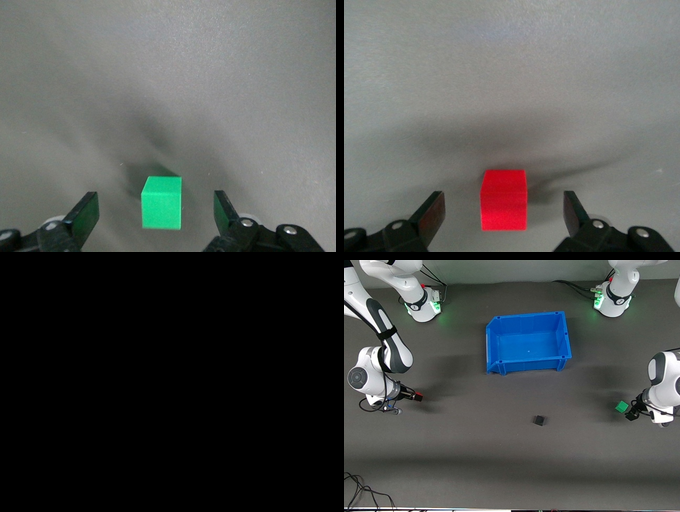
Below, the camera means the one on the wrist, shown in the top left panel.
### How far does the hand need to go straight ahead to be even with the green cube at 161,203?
1.1 centimeters

